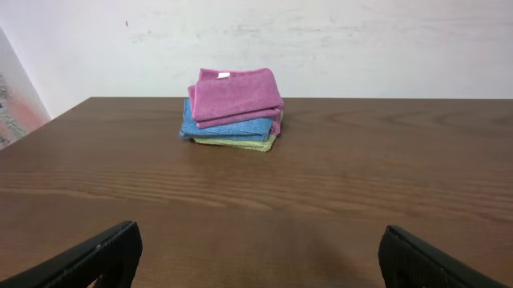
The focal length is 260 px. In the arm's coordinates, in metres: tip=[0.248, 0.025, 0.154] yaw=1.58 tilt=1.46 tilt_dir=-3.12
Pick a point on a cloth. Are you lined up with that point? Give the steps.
Cloth: pixel (250, 130)
Where the gripper would land if it went straight down: below the image
Gap right in the image: about -0.019 m
Gap up in the image: about 0.294 m
Image right, in the arm's axes = (cos(yaw), sin(yaw)) = (cos(1.58), sin(1.58)) = (-0.009, 1.000)
Image up, in the arm's axes = (-sin(yaw), cos(yaw)) = (-1.000, -0.009)
Move = gap right * image right + gap up * image up = -0.019 * (-0.009, 1.000) + 0.294 * (-1.000, -0.009) = (-0.294, -0.022) m
Goal = tip + move = (0.248, 0.025) + (-0.294, -0.022) = (-0.046, 0.003) m
Length of the move = sqrt((-0.294)^2 + (-0.022)^2) = 0.295 m
Lined up (within 0.02 m)? 0.295 >= 0.02, so no
